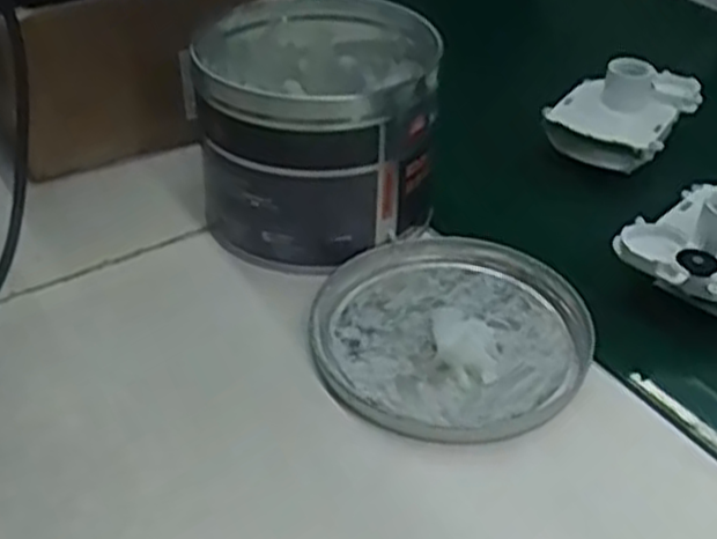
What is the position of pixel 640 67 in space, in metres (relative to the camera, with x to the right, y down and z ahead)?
(0.175, -0.125, 0.558)

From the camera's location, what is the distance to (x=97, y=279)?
45.9cm

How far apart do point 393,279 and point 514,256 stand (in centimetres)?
6.5

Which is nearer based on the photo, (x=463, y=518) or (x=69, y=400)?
(x=463, y=518)

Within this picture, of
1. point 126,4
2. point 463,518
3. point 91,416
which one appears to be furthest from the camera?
point 126,4

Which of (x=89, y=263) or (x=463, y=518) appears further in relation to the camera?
(x=89, y=263)

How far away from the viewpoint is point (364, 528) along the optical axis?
1.151 ft

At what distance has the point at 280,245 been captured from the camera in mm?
462

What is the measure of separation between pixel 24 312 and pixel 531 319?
249 millimetres

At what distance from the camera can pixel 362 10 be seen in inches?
19.18

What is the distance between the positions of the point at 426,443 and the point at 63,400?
160 mm

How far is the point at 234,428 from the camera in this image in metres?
0.383

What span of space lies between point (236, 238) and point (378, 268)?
0.249 feet

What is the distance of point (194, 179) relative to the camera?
53.2 cm

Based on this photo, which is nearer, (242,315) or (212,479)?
(212,479)

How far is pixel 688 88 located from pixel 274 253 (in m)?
0.292

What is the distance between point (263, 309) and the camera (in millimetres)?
439

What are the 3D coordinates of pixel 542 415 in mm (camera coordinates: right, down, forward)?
(81, 64, 395)

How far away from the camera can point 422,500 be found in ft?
1.185

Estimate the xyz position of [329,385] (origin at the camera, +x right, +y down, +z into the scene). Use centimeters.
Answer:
(-1.3, 5.2, 40.4)

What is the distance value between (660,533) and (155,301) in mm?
257

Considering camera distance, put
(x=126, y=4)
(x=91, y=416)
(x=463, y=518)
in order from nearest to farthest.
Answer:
(x=463, y=518) → (x=91, y=416) → (x=126, y=4)

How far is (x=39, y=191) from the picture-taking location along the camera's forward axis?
19.96 inches
